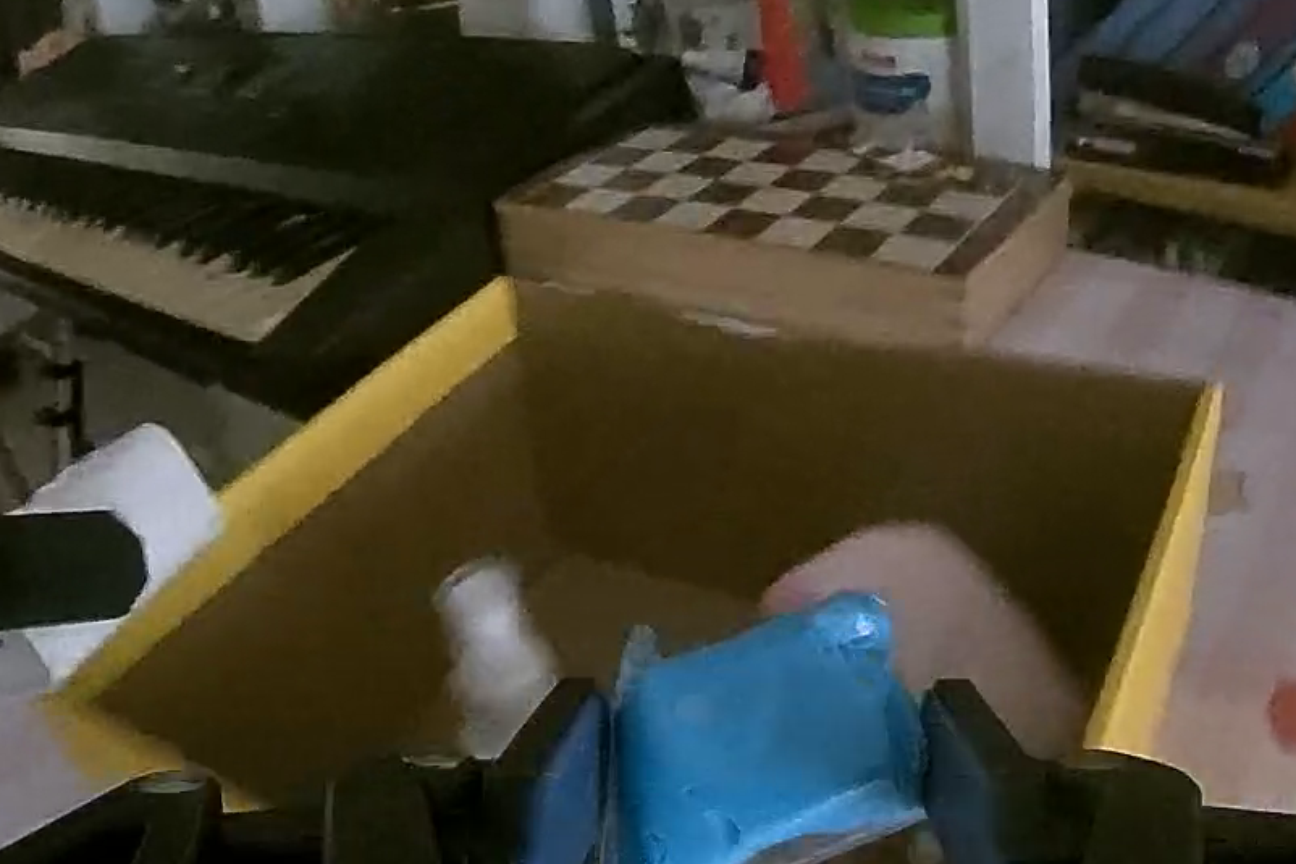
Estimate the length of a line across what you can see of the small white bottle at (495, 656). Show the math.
Real size ≈ 2.4 cm
Opposite edges: (449, 664), (551, 647)
Apparent size = √((551 − 449)² + (664 − 647)²) = 103 px
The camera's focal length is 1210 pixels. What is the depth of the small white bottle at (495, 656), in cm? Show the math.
Distance from the camera = focal length × real size ÷ apparent size = 1210 × 2.4 ÷ 103 = 28.2 cm
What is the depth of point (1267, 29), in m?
0.605
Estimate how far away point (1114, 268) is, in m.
0.624
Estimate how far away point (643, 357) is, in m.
0.390
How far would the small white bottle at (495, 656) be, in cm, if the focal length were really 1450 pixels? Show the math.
Distance from the camera = focal length × real size ÷ apparent size = 1450 × 2.4 ÷ 103 = 33.8 cm
